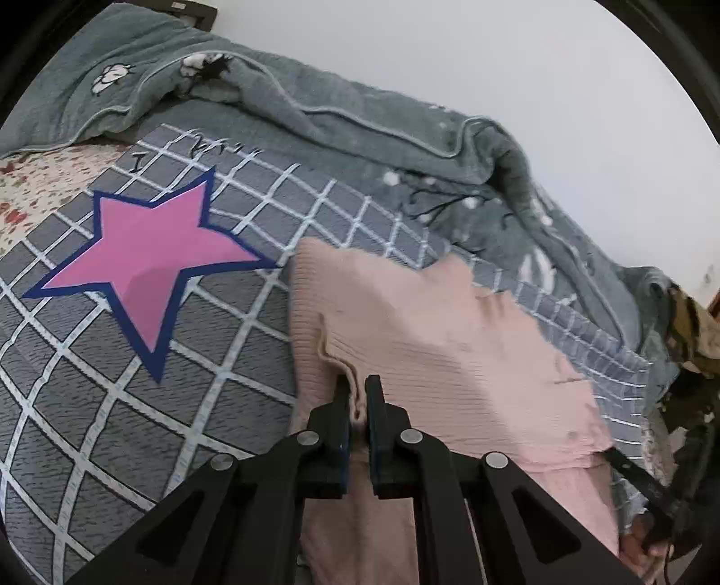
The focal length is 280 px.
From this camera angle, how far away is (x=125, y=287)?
0.121 meters

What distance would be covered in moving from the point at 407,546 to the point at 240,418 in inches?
3.79

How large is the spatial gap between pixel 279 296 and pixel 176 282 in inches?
2.71

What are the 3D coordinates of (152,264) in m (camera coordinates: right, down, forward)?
(-0.128, -0.031, 0.139)

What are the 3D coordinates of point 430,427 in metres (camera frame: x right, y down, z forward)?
(0.038, 0.058, 0.129)

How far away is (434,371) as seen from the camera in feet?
0.507

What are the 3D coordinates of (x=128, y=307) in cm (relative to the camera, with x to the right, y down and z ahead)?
(-12.6, -0.3, 11.5)

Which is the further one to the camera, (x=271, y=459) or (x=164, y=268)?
(x=164, y=268)

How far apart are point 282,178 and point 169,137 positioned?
14.3cm

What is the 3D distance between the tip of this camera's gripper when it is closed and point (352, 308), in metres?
0.047

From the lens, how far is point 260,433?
0.369 feet

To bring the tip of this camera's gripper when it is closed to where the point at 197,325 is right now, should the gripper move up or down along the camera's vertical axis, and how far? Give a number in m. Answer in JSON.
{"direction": "up", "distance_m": 0.028}

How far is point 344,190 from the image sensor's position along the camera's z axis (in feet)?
0.891

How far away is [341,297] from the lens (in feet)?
0.527

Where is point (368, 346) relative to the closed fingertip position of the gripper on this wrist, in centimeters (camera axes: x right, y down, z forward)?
(0.7, -1.8, 1.4)

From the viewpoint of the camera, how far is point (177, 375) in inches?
4.31

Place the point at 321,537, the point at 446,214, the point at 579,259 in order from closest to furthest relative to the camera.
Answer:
the point at 321,537, the point at 446,214, the point at 579,259

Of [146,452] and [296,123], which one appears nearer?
[146,452]

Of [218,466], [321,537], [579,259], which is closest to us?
[218,466]

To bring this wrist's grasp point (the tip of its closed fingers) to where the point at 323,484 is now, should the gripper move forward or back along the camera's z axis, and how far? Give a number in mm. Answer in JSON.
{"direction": "back", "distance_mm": 67}

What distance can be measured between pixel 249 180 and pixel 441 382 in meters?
0.228

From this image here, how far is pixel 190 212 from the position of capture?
180 mm

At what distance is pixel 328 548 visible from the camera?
0.266 ft

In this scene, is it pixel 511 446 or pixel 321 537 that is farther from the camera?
pixel 511 446

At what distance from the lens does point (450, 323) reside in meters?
0.226

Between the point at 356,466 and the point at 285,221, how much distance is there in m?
0.191

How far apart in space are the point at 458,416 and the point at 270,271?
15.3cm
